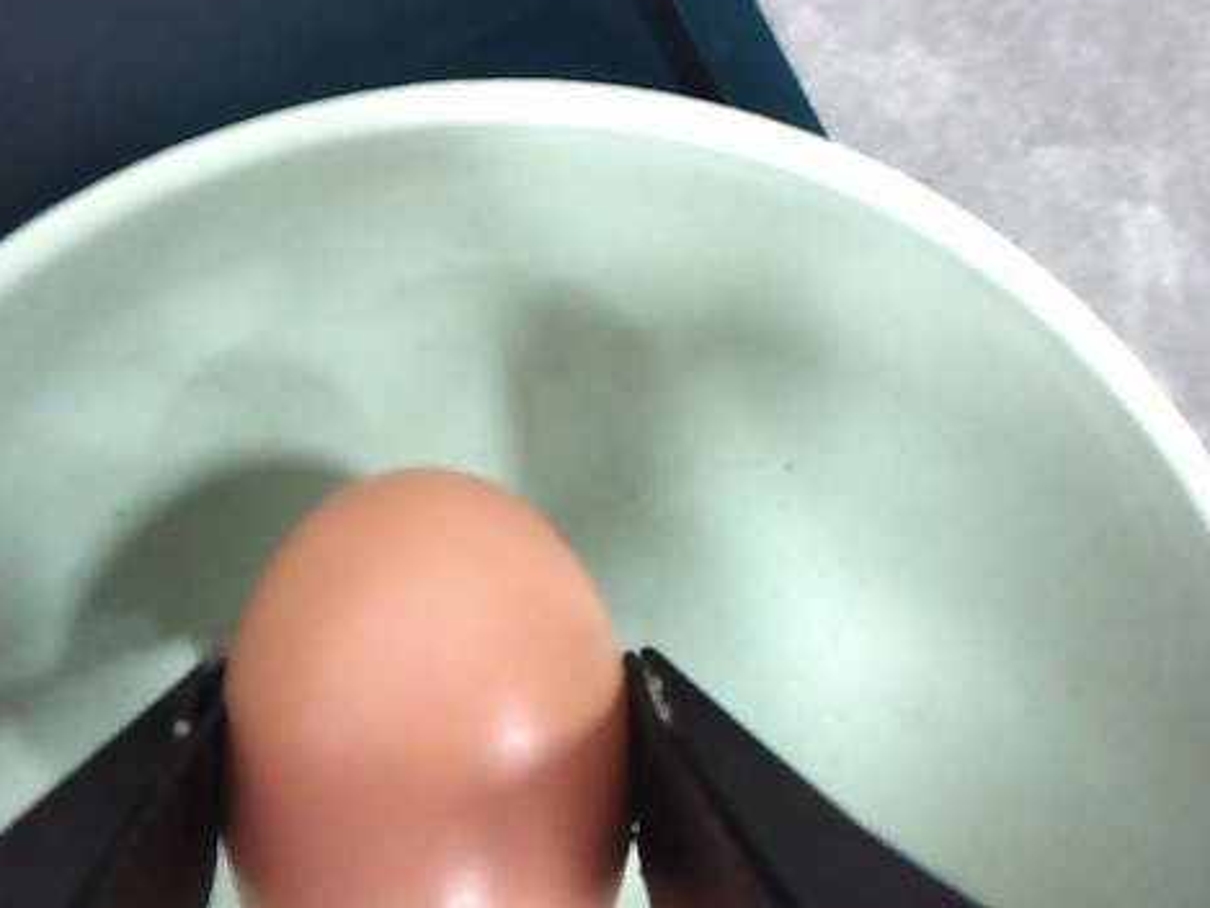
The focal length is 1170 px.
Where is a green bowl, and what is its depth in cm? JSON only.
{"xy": [855, 465], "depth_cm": 12.7}
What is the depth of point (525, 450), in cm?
14.5
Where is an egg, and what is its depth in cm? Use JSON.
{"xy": [424, 664], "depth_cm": 10.8}
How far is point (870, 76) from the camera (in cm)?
15.5
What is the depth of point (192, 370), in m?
0.129
